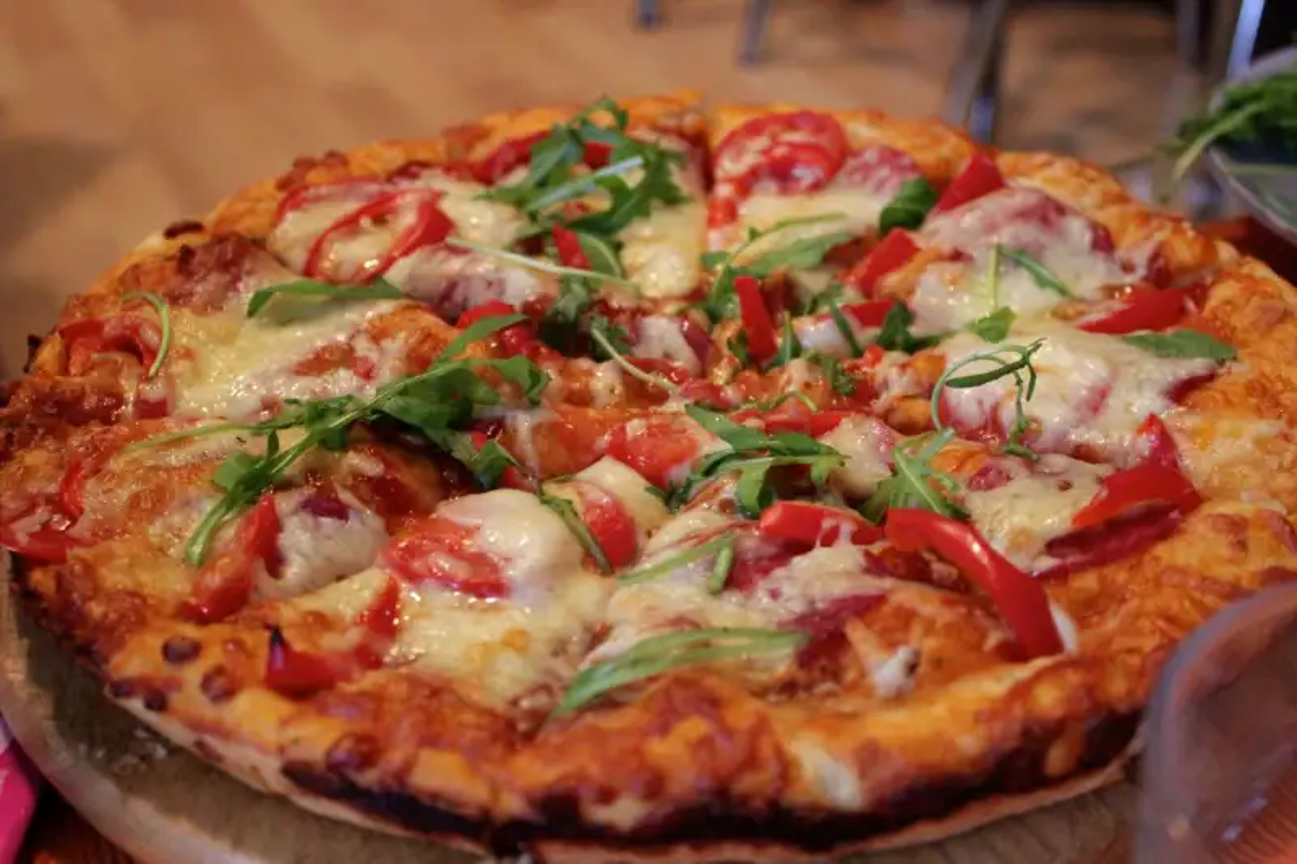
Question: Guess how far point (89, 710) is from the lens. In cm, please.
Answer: roughly 40.2 cm

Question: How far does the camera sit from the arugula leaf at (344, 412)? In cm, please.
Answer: roughly 43.7 cm

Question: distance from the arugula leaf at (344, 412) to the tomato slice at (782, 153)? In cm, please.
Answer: roughly 18.7 cm

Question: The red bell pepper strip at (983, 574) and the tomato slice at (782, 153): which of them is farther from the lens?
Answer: the tomato slice

